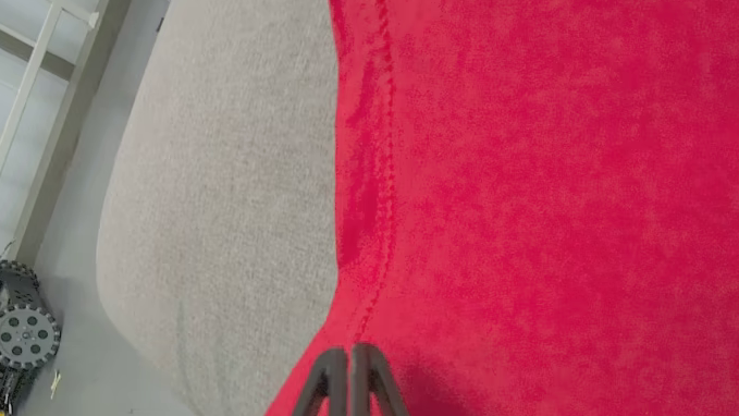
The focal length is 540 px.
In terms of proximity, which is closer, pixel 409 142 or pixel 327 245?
pixel 409 142

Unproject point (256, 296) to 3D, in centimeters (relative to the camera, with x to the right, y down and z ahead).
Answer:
(-4.6, 3.5, 21.1)

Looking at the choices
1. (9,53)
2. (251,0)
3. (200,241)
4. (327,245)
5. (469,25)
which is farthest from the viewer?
(9,53)

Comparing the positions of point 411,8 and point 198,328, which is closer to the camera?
point 411,8

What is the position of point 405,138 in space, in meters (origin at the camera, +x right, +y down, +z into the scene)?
(0.008, -0.015, 0.124)

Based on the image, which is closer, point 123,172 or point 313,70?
point 313,70

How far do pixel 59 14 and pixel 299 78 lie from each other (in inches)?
93.61

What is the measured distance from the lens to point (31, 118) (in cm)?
222.9

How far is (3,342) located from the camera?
1.92m

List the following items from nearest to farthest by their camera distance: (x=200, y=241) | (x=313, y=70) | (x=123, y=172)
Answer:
(x=313, y=70) < (x=200, y=241) < (x=123, y=172)

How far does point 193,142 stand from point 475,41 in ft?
0.75

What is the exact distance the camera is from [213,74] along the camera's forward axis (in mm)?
316

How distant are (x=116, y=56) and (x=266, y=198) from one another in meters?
2.22

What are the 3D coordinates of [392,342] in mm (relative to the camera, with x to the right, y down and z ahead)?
(5, 30, 120)

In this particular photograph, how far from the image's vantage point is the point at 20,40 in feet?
7.07

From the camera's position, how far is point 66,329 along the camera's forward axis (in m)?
2.01

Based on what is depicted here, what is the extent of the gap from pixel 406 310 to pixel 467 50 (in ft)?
0.18

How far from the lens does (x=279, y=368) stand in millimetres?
185

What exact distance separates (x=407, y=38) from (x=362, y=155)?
26 millimetres

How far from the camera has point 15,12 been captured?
2.12 metres

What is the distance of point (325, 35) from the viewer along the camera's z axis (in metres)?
0.23

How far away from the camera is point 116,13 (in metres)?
2.20

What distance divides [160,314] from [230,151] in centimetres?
10.6
